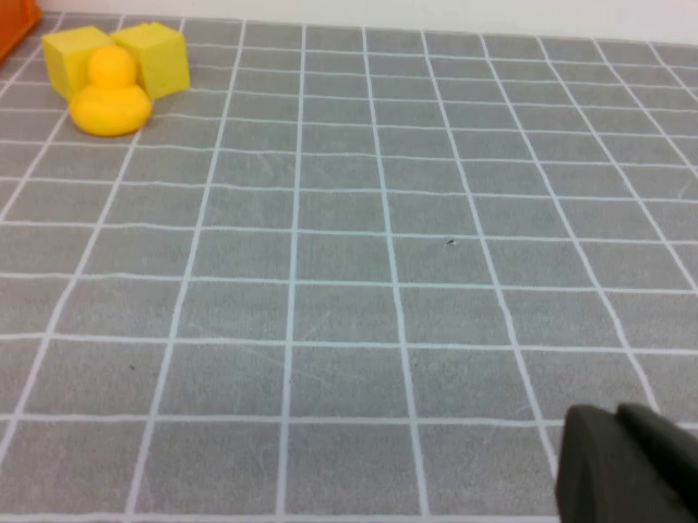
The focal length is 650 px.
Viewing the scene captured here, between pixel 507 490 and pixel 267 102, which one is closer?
pixel 507 490

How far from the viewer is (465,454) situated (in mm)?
258

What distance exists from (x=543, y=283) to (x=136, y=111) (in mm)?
260

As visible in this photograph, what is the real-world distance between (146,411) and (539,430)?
158 mm

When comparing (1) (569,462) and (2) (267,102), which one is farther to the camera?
(2) (267,102)

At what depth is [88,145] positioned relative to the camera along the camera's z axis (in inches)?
15.43

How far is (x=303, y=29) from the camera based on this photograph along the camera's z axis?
1.804ft

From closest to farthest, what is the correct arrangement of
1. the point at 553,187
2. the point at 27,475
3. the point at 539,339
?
the point at 27,475 → the point at 539,339 → the point at 553,187

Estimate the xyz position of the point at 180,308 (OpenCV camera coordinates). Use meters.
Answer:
(-0.073, 0.018, 0.300)

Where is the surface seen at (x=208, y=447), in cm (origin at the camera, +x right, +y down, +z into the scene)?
(-4.9, 6.7, 24.9)

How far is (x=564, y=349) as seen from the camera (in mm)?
307

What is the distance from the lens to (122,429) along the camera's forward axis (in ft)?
0.823

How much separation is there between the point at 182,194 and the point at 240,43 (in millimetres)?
206

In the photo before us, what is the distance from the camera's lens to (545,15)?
58.3 centimetres

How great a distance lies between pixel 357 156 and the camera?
0.411 m

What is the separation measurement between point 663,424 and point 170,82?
0.407m

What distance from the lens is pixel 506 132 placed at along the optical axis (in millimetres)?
454

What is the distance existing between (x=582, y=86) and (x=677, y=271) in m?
0.219

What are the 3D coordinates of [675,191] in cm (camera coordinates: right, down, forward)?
(21.4, -5.0, 42.3)

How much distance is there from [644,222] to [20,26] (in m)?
0.467

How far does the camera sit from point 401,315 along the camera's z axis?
1.022ft

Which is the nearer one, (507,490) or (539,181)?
(507,490)

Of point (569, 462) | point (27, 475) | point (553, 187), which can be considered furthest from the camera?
point (553, 187)
